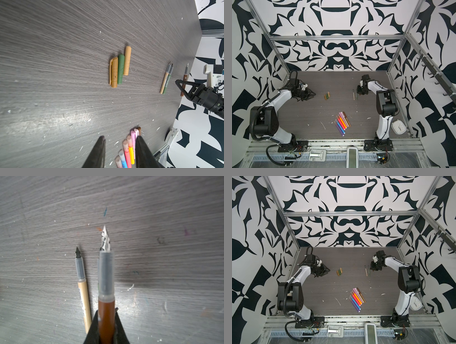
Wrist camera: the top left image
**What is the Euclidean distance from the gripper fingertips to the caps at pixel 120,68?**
approx. 146 millimeters

